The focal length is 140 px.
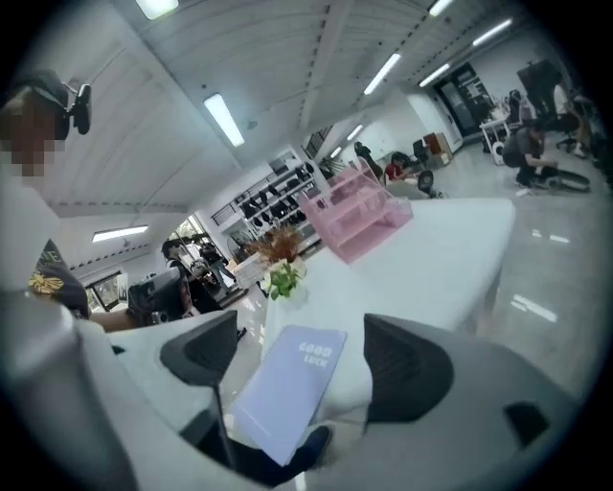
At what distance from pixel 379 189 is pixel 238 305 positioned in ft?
11.564

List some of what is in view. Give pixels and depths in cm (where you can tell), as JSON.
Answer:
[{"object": "notebook", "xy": [286, 384]}, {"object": "organizer", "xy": [360, 216], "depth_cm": 42.5}]

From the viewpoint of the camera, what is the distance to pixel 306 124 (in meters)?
2.845

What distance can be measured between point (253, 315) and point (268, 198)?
2436mm

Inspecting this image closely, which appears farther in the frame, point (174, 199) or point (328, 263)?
point (174, 199)

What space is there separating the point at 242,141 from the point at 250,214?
1551mm

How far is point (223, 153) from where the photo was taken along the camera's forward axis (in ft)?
8.133

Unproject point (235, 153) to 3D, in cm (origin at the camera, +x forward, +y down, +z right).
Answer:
(277.3, -205.1, -146.0)

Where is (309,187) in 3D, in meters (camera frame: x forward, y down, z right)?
(3.518, -1.468, 0.238)

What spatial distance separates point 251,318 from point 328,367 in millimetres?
2512

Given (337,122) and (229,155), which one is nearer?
(229,155)

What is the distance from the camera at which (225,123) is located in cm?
140.3

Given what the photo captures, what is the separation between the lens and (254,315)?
91.54 inches

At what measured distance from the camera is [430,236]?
1.061 ft

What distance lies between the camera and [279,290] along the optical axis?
0.392 meters

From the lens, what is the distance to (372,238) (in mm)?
511

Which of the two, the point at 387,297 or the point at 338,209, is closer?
the point at 387,297

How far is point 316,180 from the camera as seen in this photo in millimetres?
3349
